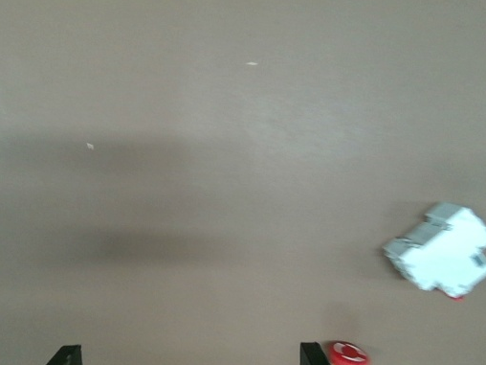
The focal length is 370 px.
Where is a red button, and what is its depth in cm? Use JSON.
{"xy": [347, 360], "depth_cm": 35.8}
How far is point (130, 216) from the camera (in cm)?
35.6
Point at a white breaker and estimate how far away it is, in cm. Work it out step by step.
Location: (440, 249)
Endpoints: (411, 281), (483, 223)
Size in pixels = √((483 - 411)² + (281 - 223)²) = 92 px
True size ≈ 8.1 cm
Depth = focal length × true size / size in pixels = 370 × 8.1 / 92 = 32.6 cm
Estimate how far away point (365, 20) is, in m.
0.32
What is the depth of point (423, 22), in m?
0.32
